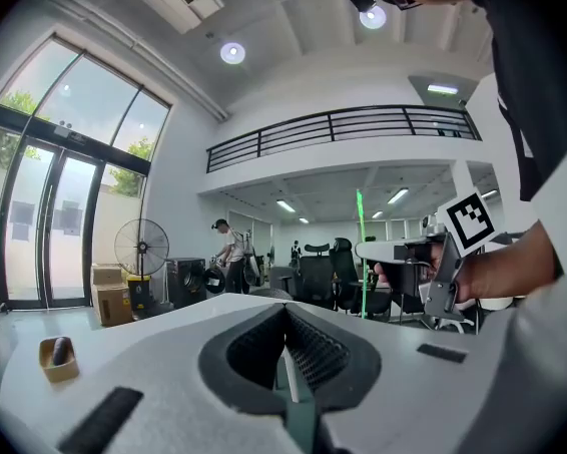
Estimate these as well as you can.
Q: Give the depth of the spot at (309, 153) relative to the camera. I need it in metres. Round it.
A: 2.5
Q: Estimate depth: the spot at (274, 106). I need it in metres. Round it.
A: 3.2
Q: Seen from the camera, which is farther off, the spot at (353, 122) or the spot at (349, 198)?
A: spot at (349, 198)
Q: What's the distance from my viewpoint to the spot at (231, 99), in metres? Round it.
A: 3.8
